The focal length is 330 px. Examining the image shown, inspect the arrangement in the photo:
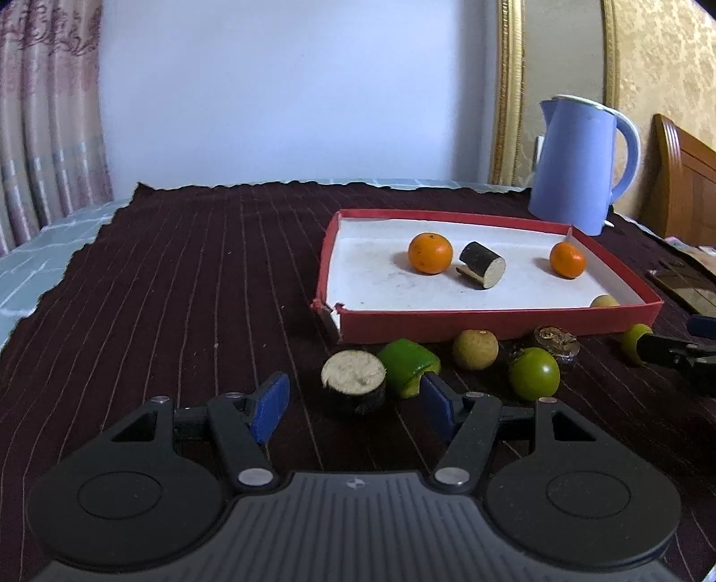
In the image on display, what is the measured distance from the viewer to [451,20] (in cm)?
65.6

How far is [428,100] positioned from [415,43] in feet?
0.575

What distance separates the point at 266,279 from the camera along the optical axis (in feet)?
0.995

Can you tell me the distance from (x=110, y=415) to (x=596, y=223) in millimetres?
681

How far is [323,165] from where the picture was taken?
902 mm

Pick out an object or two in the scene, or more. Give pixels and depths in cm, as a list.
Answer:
- yellow-brown fruit (475, 349): 19.7 cm
- red tray (492, 320): 21.4 cm

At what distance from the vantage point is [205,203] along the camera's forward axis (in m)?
0.521

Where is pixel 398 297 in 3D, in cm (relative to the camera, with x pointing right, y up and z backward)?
(3.7, 0.1, -28.1)

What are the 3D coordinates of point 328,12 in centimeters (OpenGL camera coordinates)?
(-7.2, 77.2, -65.9)

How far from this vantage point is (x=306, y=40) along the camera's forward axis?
704 mm

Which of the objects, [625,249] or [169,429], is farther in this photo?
[625,249]

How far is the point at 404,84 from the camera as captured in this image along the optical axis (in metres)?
0.772

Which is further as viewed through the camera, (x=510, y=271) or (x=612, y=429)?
(x=510, y=271)

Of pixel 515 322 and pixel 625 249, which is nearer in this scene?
pixel 515 322

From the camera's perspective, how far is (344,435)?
0.166 metres

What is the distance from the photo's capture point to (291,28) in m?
0.684

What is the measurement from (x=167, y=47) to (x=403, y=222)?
3.155 ft

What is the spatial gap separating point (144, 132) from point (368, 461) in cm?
112.5
